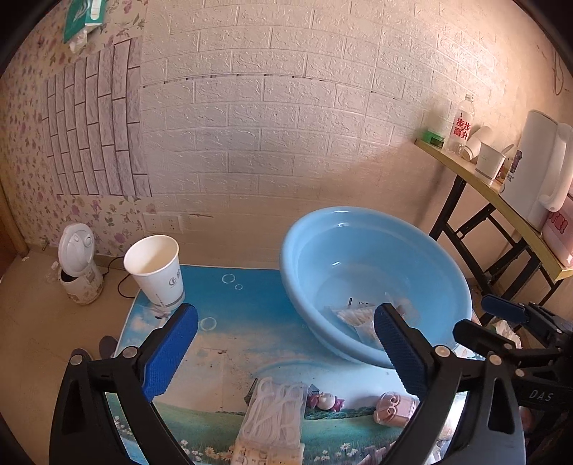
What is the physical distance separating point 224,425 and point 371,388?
171 millimetres

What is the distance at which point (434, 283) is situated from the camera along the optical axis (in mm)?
271

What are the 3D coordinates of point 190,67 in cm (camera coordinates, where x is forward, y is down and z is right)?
(43.0, -49.5, -26.9)

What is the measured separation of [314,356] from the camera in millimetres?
240

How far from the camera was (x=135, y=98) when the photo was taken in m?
0.46

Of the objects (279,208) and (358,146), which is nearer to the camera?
(358,146)

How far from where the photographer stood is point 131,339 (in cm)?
21.6

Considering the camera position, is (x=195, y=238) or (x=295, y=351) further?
(x=195, y=238)

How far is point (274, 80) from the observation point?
0.48 m

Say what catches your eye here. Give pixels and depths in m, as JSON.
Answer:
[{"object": "picture-printed table", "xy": [250, 308], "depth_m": 0.288}]

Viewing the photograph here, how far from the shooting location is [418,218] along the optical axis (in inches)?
30.49

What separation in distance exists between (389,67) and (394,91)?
79 millimetres

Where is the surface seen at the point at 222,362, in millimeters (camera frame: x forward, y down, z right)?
(221, 139, -74)

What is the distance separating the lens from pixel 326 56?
43.1 cm

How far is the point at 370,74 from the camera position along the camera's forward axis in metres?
0.46

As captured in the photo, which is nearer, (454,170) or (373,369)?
(373,369)

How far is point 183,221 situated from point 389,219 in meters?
0.72

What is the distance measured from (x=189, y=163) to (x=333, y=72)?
51.9 centimetres
